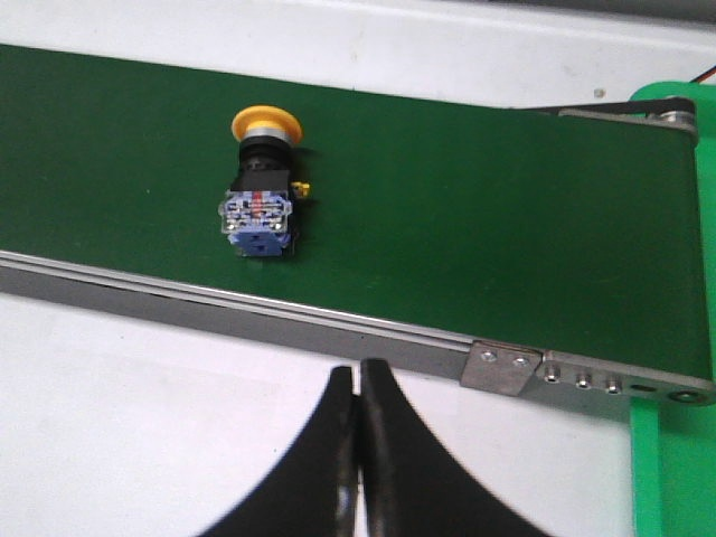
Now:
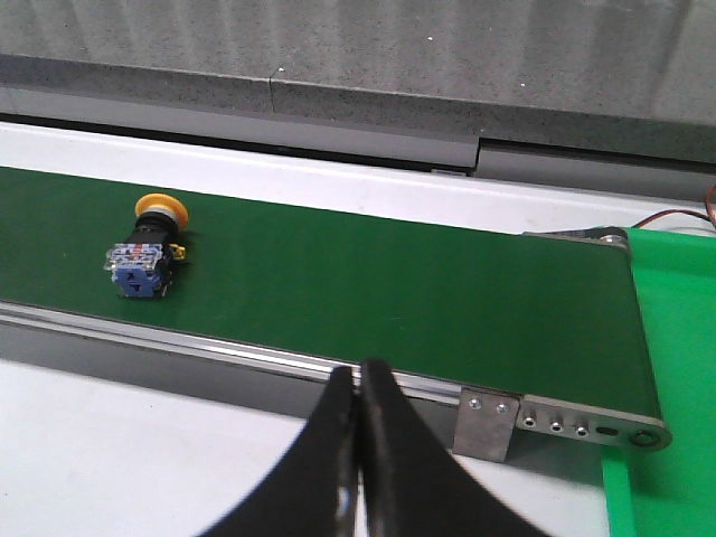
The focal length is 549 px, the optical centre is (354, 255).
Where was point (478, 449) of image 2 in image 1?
[488, 386]
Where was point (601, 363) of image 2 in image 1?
[645, 303]
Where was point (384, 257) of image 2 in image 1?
[380, 157]
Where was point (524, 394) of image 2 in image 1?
[548, 350]
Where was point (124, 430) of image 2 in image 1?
[95, 366]
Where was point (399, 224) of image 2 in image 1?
[400, 104]
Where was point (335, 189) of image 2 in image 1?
[321, 32]
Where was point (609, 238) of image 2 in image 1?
[671, 116]
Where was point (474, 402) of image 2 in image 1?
[488, 354]
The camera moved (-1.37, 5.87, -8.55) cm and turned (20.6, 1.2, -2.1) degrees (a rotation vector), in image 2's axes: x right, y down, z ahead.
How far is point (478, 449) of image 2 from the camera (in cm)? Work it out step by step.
In image 1: (488, 386)
Lens distortion: small
With the camera's turn undone = (488, 386) rotated by (-20.6, -1.2, 2.1) degrees = (488, 630)
Disparity in y = 630 - 449 = 181 px
Pixels from centre = 630 - 255 = 375 px
Depth = (focal length × move down - pixels from centre × move ahead) / disparity = (549 × 5.87 - 375 × (-8.55)) / 181 = (3222.63 - (-3206.25)) / 181 = 6428.88 / 181 = 35.5 cm
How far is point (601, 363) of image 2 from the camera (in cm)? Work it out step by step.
In image 1: (645, 303)
Lens distortion: small
With the camera's turn undone = (645, 303) rotated by (-20.6, -1.2, 2.1) degrees = (655, 528)
Disparity in y = 528 - 363 = 165 px
Pixels from centre = 528 - 255 = 273 px
Depth = (focal length × move down - pixels from centre × move ahead) / disparity = (549 × 5.87 - 273 × (-8.55)) / 165 = (3222.63 - (-2334.15)) / 165 = 5556.78 / 165 = 33.7 cm
